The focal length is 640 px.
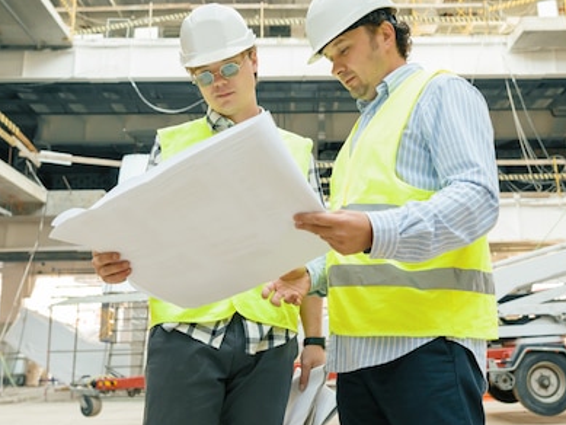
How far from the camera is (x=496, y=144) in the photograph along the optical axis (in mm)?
16315

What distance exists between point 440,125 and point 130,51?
12.2 m

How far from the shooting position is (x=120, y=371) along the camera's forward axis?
55.3ft

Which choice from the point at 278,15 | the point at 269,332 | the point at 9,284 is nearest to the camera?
the point at 269,332

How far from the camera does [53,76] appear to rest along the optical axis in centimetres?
1292

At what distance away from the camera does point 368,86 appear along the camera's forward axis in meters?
1.67

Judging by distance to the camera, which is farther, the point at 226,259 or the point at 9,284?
the point at 9,284

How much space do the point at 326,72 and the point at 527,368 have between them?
7.12m

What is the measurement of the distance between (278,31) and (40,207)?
8.31 m

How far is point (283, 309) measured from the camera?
1784mm

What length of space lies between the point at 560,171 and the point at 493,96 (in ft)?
14.5

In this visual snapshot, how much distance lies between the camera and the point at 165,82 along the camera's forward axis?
13.0 meters

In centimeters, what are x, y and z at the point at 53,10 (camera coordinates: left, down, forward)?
(424, -372, 1171)

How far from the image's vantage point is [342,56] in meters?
1.64

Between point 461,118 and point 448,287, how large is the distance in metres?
0.36

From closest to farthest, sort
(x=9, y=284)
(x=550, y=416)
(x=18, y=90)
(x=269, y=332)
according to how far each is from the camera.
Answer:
(x=269, y=332) → (x=550, y=416) → (x=18, y=90) → (x=9, y=284)

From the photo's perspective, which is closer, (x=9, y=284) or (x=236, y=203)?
(x=236, y=203)

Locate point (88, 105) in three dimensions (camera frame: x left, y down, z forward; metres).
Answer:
(4.58, -2.52, 14.99)

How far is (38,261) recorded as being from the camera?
73.7 ft

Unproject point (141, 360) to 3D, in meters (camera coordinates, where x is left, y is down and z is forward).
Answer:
(3.33, 3.48, 15.31)

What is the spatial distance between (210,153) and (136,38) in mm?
12610

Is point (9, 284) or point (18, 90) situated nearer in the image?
point (18, 90)

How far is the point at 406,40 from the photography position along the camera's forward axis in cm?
169
